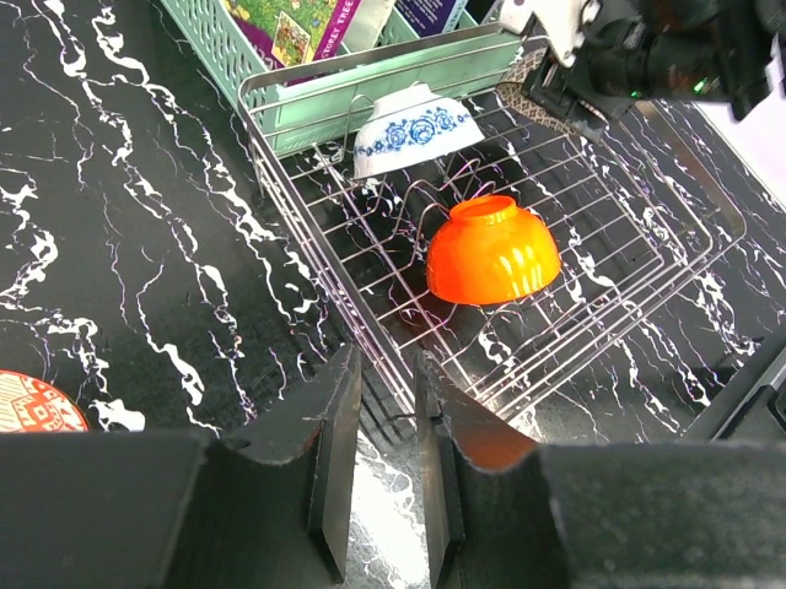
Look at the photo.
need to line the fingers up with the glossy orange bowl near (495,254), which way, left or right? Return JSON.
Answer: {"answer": "right"}
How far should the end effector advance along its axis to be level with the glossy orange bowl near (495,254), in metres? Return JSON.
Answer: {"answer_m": 0.178}
